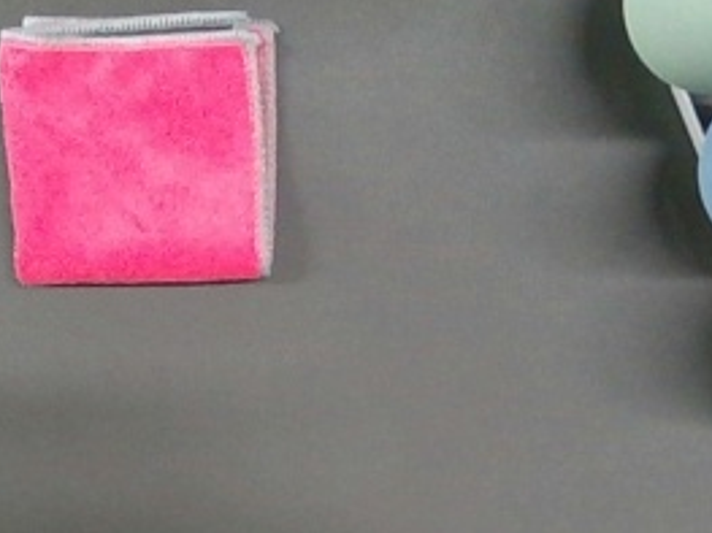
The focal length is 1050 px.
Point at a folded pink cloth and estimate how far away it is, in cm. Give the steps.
Pixel: (139, 155)
Opposite edges: (2, 152), (273, 146)
Size in pixels = sqrt((273 - 2)**2 + (152 - 146)**2) = 271 px
True size ~ 12.5 cm
Distance = focal length * true size / size in pixels = 1050 * 12.5 / 271 = 48.4 cm
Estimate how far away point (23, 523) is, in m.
0.55
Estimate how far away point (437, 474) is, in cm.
53.1
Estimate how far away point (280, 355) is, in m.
0.52
